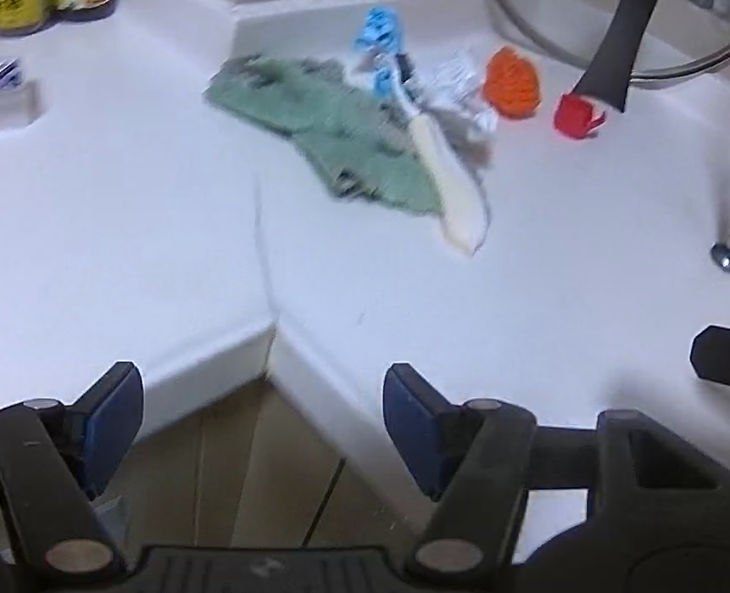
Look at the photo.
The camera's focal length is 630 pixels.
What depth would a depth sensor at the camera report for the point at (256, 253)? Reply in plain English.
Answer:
The camera is 12.9 inches from the point at (256, 253).
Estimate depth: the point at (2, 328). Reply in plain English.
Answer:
About 10.0 inches from the camera.
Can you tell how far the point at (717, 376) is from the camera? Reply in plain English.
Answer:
Looks like 7.6 inches.
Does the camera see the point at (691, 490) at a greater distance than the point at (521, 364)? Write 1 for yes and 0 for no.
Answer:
0
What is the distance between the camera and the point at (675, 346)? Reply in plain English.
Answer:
About 13.7 inches from the camera.
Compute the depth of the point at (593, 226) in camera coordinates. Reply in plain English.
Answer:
16.6 inches or so.
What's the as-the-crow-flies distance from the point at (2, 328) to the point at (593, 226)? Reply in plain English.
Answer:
It's about 14.6 inches.
